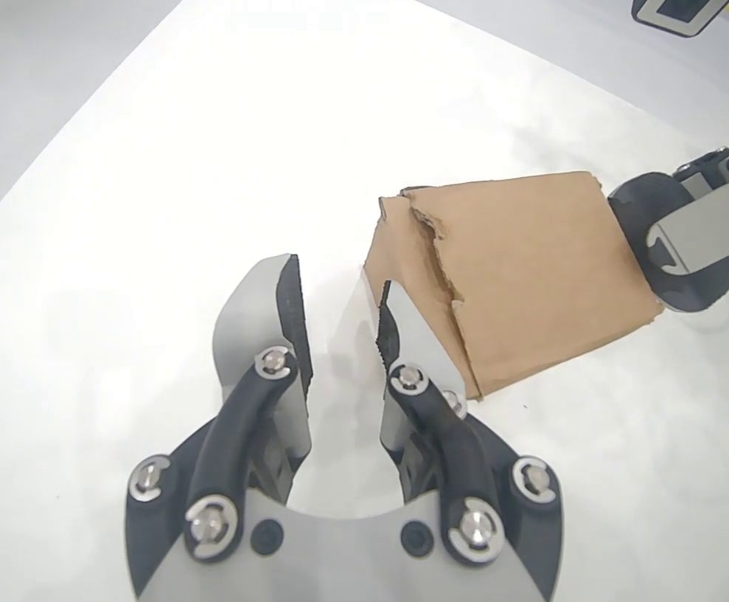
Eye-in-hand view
Estimate the true distance between the spot at pixel (292, 400) and the spot at pixel (603, 573). No need to be exact.
=> 219 mm.
Estimate the true distance between the spot at pixel (596, 560) and the spot at pixel (405, 390). No need to be exact.
=> 195 mm.
Estimate the true distance between the spot at pixel (147, 344) and the spot at pixel (205, 456). No need to be exact.
=> 133 mm.
Check whether the spot at pixel (292, 400) lies at a greater depth than the spot at pixel (603, 573). (Y/N)
=> N.
Of the spot at pixel (364, 102) and the spot at pixel (147, 344), which has the smaller depth?
=> The spot at pixel (147, 344).
Next: the spot at pixel (405, 390) or the spot at pixel (205, 456), which is closer to the camera?
=> The spot at pixel (205, 456).
Estimate depth: the spot at pixel (596, 560). No need to be exact.
=> 190 mm.
